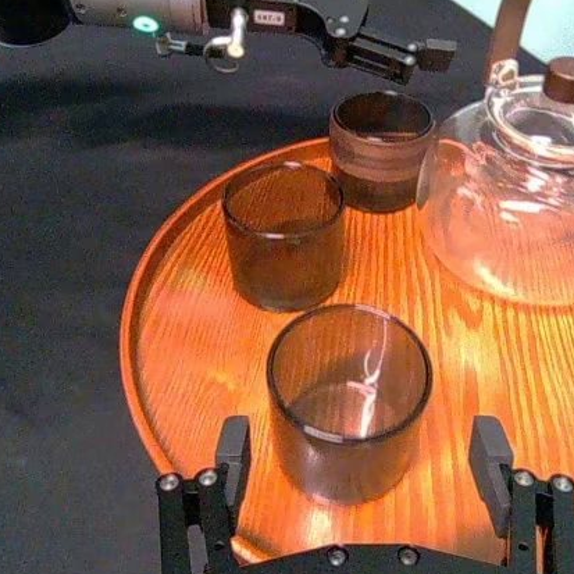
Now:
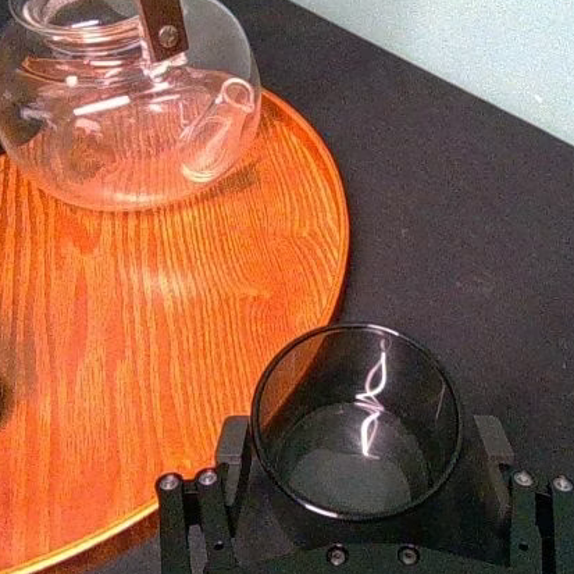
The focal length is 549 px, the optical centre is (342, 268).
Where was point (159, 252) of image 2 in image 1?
[538, 349]
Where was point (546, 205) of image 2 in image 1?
out of view
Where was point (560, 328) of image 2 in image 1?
out of view
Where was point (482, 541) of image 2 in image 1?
out of view
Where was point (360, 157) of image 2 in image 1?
out of view
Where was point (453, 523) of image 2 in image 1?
out of view
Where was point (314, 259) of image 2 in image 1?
out of view
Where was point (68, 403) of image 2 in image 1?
[468, 471]
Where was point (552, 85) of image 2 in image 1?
out of view
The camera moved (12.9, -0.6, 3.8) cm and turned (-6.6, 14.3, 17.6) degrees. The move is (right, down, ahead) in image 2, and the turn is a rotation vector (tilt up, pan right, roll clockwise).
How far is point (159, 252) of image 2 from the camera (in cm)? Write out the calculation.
Same point in image 1: (538, 349)
Lens distortion: small
With the camera's turn undone = (538, 349) rotated by (6.6, -14.3, -17.6) degrees = (399, 244)
Shift in x = 399 − 159 = 240 px
Pixels from centre = 399 − 342 = 57 px
Depth = (focal length × move right − pixels from centre × move ahead) / shift = (549 × 12.9 − 57 × 3.8) / 240 = (7082.1 − 216.6) / 240 = 6865.5 / 240 = 28.6 cm
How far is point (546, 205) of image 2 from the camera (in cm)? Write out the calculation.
Same point in image 1: out of view, so can't triangulate
Estimated depth ≈ 31.1 cm
